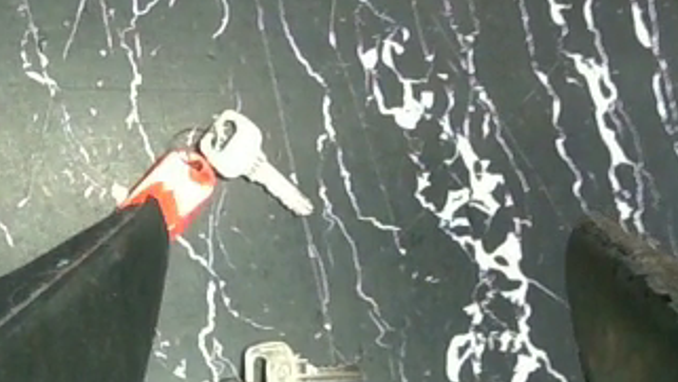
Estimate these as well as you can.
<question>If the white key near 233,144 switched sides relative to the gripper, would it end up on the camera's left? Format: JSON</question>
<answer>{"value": "no"}</answer>
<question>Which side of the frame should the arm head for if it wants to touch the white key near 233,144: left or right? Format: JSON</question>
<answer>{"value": "left"}</answer>
